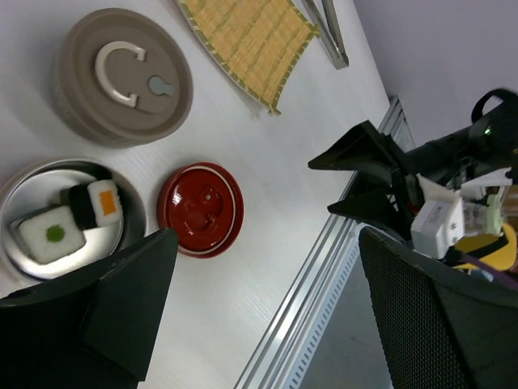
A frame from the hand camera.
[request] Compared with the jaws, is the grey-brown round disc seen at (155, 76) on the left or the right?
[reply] left
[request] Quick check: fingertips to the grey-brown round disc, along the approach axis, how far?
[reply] about 191 millimeters
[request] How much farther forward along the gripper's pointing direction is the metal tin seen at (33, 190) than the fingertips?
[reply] about 90 millimeters
